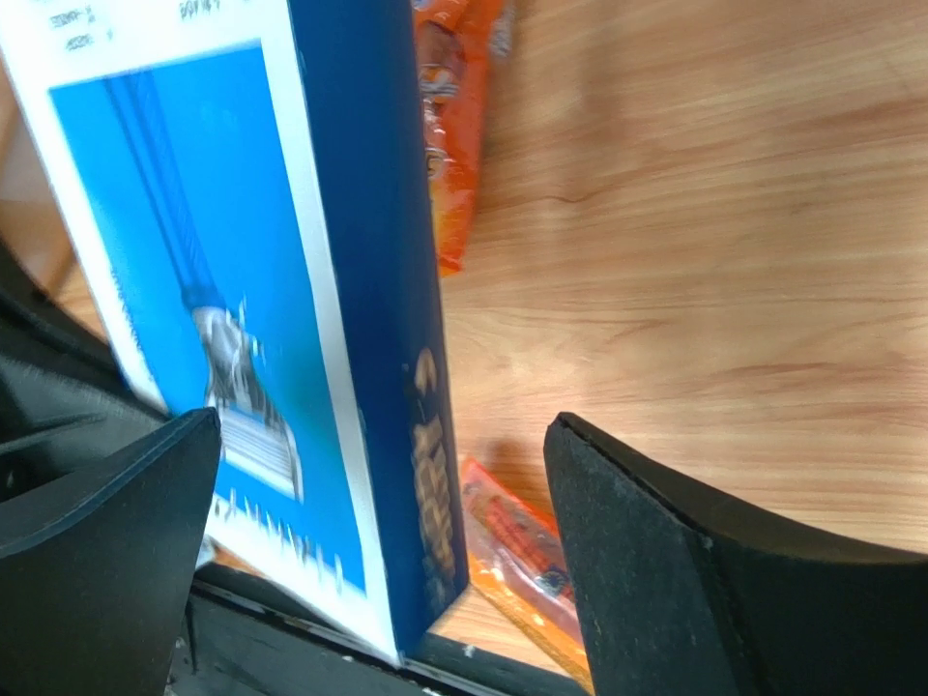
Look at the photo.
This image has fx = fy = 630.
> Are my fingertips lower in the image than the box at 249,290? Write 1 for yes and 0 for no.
1
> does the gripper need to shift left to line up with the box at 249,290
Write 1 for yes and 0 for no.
1
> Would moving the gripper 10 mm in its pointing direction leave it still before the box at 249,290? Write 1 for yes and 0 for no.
1
